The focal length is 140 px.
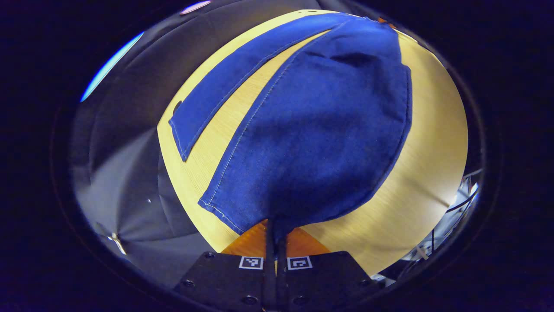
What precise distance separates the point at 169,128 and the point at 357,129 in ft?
1.58

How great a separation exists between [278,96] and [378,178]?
0.498 ft

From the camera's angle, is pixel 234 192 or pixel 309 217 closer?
pixel 309 217

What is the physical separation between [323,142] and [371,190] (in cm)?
6.8

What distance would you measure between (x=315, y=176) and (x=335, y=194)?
0.03 metres

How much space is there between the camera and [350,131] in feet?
0.38

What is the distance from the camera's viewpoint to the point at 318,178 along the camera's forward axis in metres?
0.12

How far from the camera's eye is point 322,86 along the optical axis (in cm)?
13.5

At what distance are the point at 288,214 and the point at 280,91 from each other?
163 millimetres

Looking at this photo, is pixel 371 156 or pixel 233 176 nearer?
pixel 371 156

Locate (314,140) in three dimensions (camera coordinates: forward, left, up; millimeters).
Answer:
(129, -37, 20)

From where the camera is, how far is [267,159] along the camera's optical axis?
0.15m

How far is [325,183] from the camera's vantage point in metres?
0.12

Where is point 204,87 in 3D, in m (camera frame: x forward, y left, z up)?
(0.274, 0.182, 0.206)

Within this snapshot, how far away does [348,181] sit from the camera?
0.11m

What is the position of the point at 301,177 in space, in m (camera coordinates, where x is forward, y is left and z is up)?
(0.128, -0.023, -0.019)

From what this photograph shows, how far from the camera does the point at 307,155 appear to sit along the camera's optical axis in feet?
0.42

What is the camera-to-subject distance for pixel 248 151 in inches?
6.26

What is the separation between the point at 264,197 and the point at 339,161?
85 mm

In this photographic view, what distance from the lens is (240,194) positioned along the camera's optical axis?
0.15 metres

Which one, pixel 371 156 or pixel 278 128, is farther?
pixel 278 128
